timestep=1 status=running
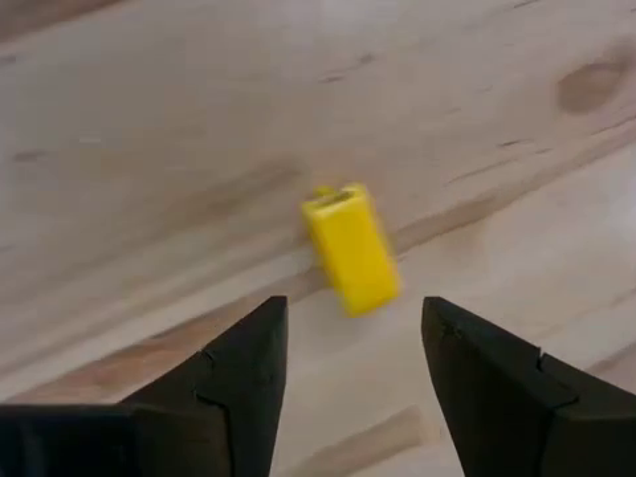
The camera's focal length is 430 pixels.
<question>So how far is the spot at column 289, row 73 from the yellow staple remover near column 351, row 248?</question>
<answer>5.1 centimeters or so.</answer>
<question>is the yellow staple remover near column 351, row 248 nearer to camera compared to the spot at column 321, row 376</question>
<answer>Yep.</answer>
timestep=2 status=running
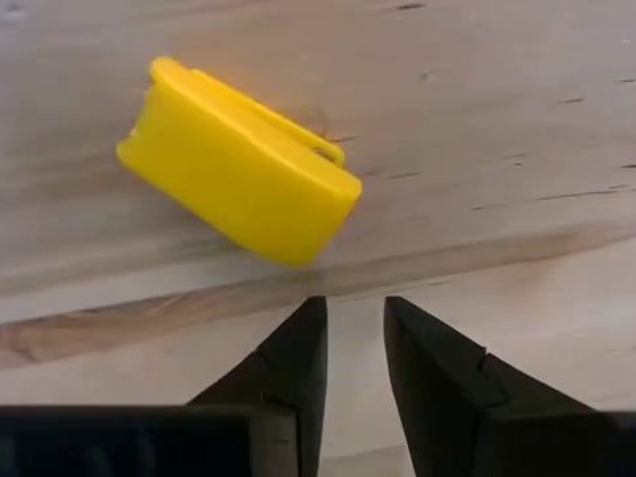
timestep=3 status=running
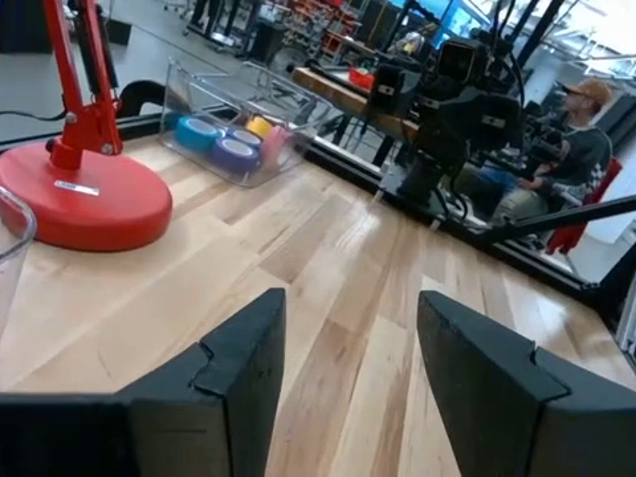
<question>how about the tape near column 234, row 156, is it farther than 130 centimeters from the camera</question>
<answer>Nope.</answer>
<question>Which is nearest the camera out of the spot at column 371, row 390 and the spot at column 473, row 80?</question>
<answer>Looks like the spot at column 371, row 390.</answer>
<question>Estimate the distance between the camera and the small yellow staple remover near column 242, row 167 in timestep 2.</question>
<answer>6.7 centimeters, roughly.</answer>
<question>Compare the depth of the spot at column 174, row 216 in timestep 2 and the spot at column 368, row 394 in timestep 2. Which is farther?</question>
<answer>The spot at column 368, row 394 in timestep 2, by depth.</answer>
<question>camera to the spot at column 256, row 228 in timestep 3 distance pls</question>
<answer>Its depth is about 48.2 centimeters.</answer>
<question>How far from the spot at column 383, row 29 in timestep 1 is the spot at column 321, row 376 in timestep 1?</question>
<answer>12.7 centimeters</answer>
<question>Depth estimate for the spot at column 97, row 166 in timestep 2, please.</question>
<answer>Maybe 8.4 centimeters.</answer>
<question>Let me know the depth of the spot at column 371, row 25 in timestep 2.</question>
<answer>About 7.6 centimeters.</answer>
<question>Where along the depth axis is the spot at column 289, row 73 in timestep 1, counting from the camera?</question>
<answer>I'd estimate 11.6 centimeters.</answer>
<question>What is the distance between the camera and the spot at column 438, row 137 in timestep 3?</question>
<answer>The camera is 68.0 centimeters from the spot at column 438, row 137 in timestep 3.</answer>
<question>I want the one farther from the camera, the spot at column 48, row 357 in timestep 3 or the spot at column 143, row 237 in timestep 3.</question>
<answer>I'd go with the spot at column 143, row 237 in timestep 3.</answer>
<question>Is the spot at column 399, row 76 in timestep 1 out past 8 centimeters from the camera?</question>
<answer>Yep.</answer>
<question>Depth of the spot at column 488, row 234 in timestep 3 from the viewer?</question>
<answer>Depth: 74.0 centimeters.</answer>
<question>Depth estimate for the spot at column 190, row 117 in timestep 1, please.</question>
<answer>11.3 centimeters or so.</answer>
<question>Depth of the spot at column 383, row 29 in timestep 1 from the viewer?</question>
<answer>About 11.8 centimeters.</answer>
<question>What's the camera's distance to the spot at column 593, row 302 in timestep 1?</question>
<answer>Estimated at 20.6 centimeters.</answer>
